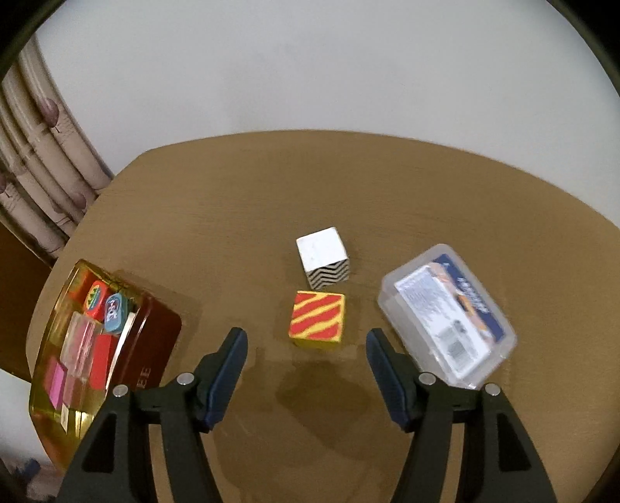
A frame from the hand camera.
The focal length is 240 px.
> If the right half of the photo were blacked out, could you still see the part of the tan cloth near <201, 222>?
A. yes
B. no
A
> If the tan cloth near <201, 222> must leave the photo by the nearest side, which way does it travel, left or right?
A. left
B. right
A
